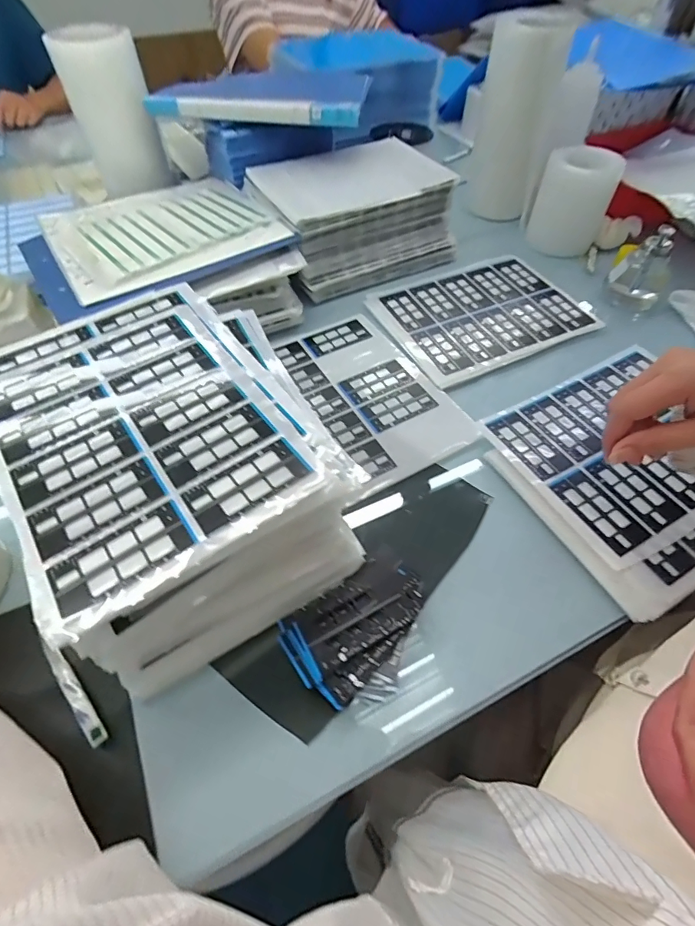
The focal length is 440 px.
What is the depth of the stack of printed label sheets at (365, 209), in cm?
69.6
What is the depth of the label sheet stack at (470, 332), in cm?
64.0
